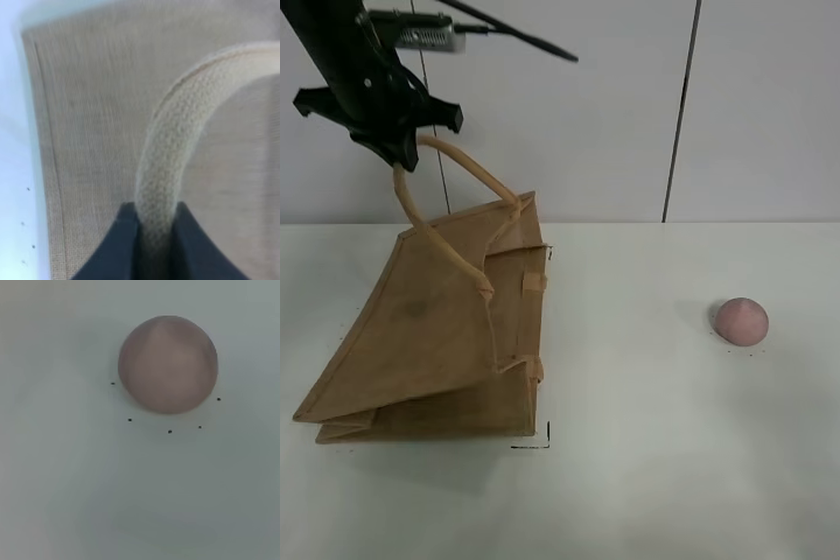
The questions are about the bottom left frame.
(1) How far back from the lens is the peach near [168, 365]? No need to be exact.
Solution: It's roughly 0.48 m from the lens.
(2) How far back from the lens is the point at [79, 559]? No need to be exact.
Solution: It's roughly 0.44 m from the lens.
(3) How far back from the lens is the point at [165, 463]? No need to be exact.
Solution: It's roughly 0.49 m from the lens.
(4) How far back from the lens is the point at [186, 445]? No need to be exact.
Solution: It's roughly 0.50 m from the lens.
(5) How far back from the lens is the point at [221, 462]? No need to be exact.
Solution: It's roughly 0.49 m from the lens.
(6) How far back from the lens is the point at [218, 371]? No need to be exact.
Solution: It's roughly 0.55 m from the lens.
